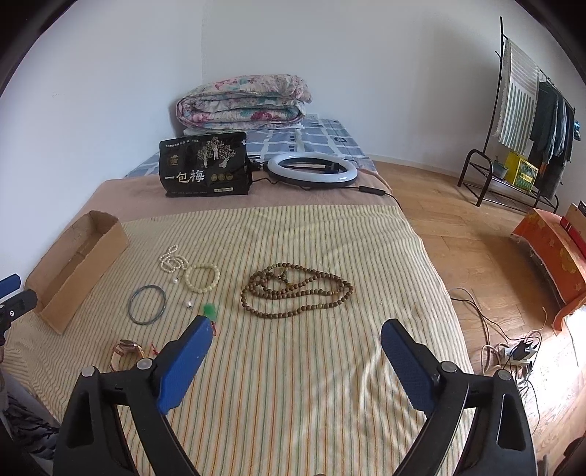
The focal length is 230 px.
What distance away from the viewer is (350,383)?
8.70 inches

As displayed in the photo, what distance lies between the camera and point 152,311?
275 millimetres

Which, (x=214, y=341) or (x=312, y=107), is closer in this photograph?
(x=214, y=341)

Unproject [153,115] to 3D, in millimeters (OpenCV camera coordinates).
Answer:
(-719, -700, 808)

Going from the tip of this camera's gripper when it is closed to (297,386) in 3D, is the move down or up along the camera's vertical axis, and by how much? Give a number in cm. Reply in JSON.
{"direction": "down", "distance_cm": 10.9}

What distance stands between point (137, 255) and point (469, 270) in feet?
3.834

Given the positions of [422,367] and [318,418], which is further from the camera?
[318,418]

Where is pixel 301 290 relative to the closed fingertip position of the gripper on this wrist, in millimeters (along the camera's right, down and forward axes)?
(8, 15, 189)

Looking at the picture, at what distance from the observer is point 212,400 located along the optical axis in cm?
19.9

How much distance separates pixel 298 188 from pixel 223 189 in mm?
181

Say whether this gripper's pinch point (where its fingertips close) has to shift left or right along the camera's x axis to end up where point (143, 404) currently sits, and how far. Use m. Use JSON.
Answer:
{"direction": "left", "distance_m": 0.048}

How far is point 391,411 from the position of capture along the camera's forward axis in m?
0.193

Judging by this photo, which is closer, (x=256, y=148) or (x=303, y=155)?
(x=303, y=155)

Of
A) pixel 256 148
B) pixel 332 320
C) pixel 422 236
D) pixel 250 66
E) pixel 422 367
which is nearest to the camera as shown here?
pixel 422 367

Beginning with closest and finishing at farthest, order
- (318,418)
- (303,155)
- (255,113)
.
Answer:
(318,418), (303,155), (255,113)

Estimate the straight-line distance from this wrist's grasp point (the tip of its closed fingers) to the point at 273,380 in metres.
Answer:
0.143

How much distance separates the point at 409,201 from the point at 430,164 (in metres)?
0.811

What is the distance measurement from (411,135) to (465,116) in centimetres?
60.7

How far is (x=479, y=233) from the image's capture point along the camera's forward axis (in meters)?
1.005

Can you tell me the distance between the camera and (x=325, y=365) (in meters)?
0.237

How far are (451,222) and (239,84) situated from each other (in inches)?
54.59

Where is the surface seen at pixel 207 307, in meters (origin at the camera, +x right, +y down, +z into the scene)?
(-0.121, 0.072, 0.285)

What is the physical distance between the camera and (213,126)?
3.453ft

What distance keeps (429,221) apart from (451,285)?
447mm

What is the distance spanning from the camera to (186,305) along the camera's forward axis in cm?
28.6

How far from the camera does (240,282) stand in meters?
0.322

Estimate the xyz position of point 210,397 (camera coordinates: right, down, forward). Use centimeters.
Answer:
(-9.4, 15.9, 20.1)
